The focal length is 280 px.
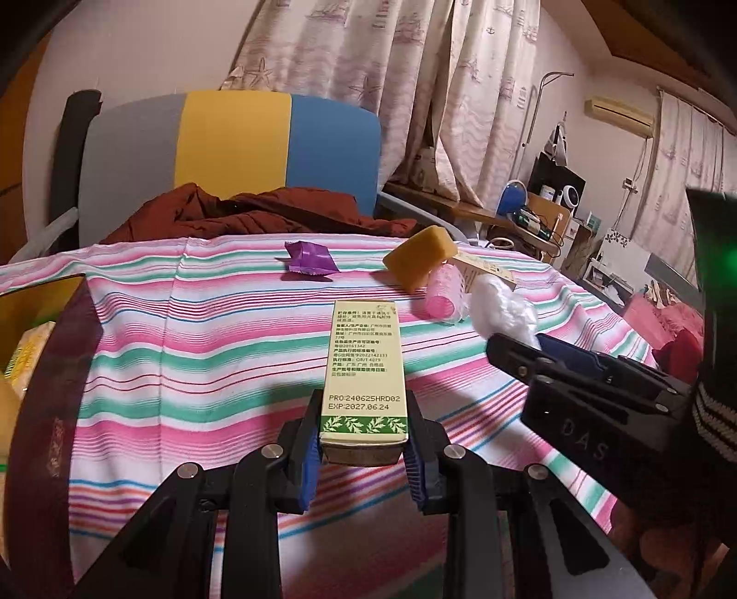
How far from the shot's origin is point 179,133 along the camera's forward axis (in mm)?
590

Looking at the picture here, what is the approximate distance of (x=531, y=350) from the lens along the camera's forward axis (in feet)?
0.420

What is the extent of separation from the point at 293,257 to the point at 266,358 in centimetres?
14.1

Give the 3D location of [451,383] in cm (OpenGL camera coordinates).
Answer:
(6.8, -4.7, -20.6)

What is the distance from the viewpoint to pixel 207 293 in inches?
9.45

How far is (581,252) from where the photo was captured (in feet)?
6.680

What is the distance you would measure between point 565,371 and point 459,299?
0.192 meters

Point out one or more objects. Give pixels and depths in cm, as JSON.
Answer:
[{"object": "striped tabletop", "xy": [184, 367], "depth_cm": 16.4}, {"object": "slim pale-green carton", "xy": [366, 367], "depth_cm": 10.7}]

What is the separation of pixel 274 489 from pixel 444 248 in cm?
27.7

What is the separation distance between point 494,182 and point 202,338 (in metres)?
1.796

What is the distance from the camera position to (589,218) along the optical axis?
1.947 m

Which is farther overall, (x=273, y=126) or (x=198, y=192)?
(x=273, y=126)

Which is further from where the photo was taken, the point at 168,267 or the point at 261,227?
the point at 261,227

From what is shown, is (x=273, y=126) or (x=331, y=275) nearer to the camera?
(x=331, y=275)

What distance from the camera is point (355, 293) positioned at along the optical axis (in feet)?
0.968

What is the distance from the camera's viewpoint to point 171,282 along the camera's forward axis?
0.237 metres

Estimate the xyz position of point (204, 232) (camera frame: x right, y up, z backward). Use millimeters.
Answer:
(-271, 153, -416)

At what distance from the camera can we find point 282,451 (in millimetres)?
77
